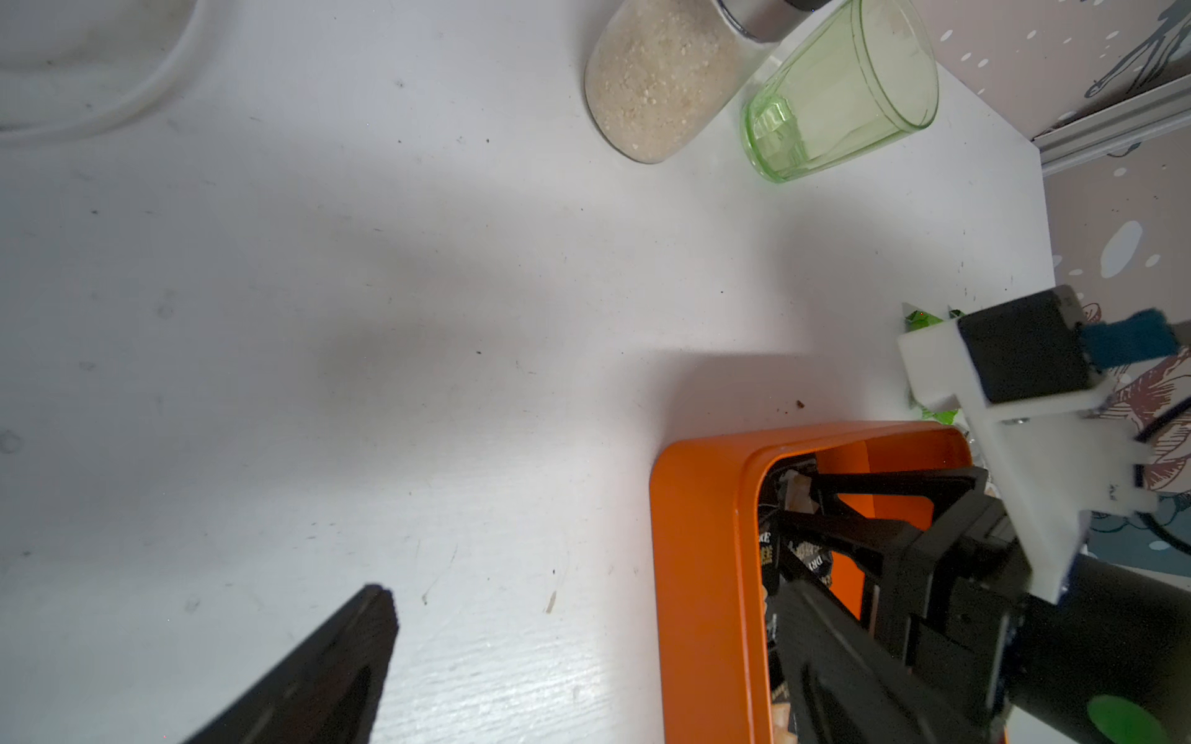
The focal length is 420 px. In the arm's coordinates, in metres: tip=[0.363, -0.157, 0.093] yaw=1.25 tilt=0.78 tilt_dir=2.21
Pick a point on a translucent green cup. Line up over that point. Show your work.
Translucent green cup: pixel (850, 94)
Spot straight below the gripper: (488, 530)
Offset right in the picture ~ 0.152 m
Offset up in the picture ~ 0.186 m
Picture right, in the arm's axes = (cos(yaw), sin(yaw)) = (cos(1.25), sin(1.25)) = (0.315, 0.949)
Picture up, in the arm's axes = (-sin(yaw), cos(yaw)) = (-0.949, 0.315)
Move = offset right * picture right + offset up * picture up = 0.152 * (0.315, 0.949) + 0.186 * (-0.949, 0.315) = (-0.129, 0.203) m
Target = tip + move = (0.363, -0.157) + (-0.129, 0.203) = (0.234, 0.046) m
Length of the move = sqrt((-0.129)**2 + 0.203**2) = 0.241 m
Already lined up (within 0.02 m)? 0.241 >= 0.02, so no
